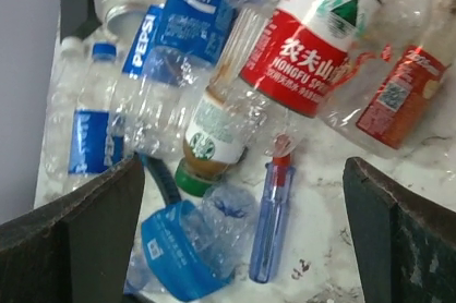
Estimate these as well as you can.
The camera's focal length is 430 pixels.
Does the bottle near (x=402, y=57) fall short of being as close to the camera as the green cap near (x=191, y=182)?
no
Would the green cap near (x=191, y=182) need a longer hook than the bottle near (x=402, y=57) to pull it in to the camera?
yes
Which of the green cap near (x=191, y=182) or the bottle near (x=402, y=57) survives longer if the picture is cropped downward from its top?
the green cap
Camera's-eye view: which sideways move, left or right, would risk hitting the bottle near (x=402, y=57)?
right
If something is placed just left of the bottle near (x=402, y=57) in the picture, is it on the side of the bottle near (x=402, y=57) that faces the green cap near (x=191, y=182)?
yes
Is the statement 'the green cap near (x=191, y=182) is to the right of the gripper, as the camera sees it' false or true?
false
